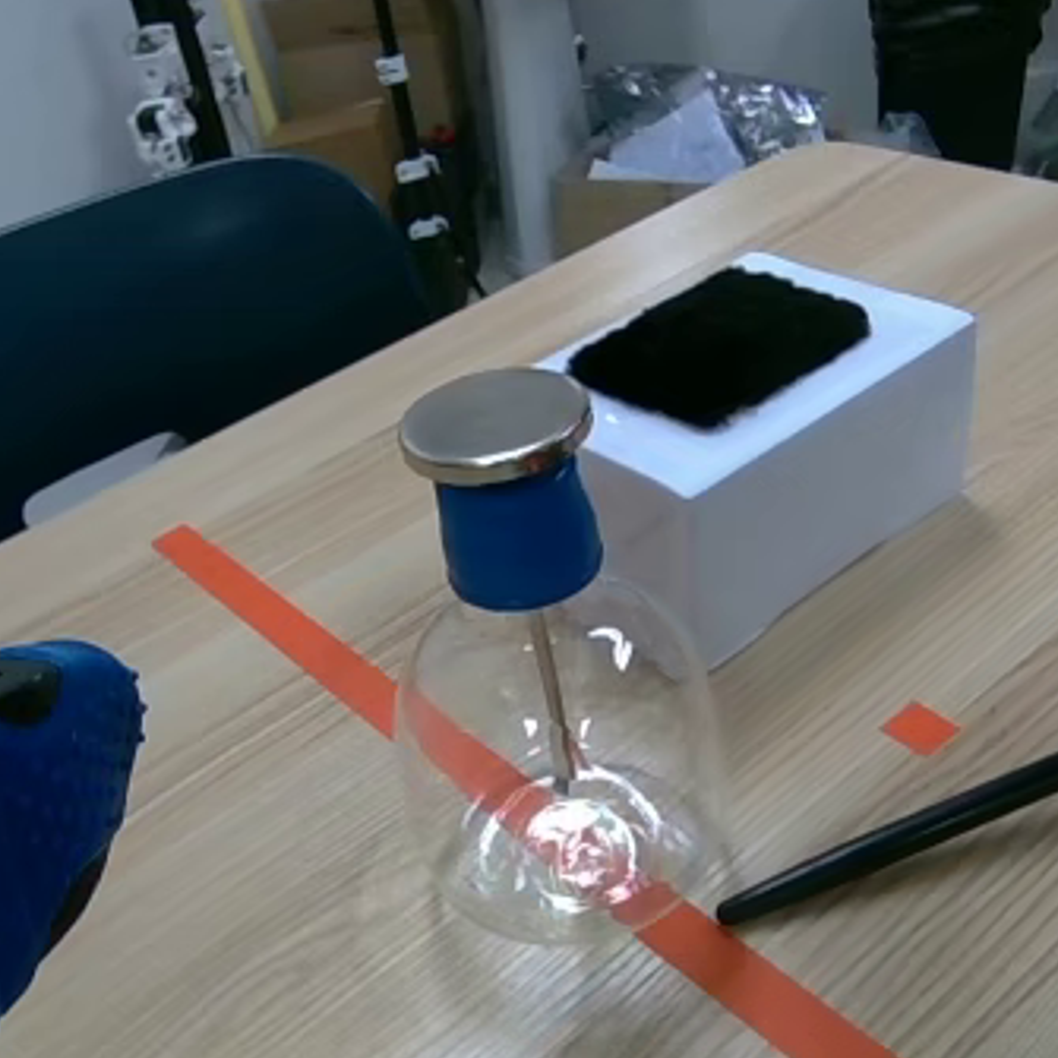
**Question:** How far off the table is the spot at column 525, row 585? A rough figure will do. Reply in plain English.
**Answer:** The spot at column 525, row 585 is 12 centimetres above the table.

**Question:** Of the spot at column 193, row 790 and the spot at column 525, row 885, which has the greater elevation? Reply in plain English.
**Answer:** The one that's higher is the spot at column 525, row 885.

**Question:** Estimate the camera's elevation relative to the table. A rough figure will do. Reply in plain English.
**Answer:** The lens's height over the table is 30 centimetres.

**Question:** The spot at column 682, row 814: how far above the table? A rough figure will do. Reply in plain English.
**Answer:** Relative to the table, the height of the spot at column 682, row 814 is 4 centimetres.

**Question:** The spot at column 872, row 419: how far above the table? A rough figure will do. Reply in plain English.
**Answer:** Measured up from the table, the spot at column 872, row 419 is at 6 centimetres.

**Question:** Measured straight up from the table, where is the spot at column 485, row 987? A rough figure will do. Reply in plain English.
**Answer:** The spot at column 485, row 987 is 0 centimetres above the table.

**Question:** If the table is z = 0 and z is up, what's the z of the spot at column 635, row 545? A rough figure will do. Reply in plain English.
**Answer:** The spot at column 635, row 545 is 5 centimetres above the table.

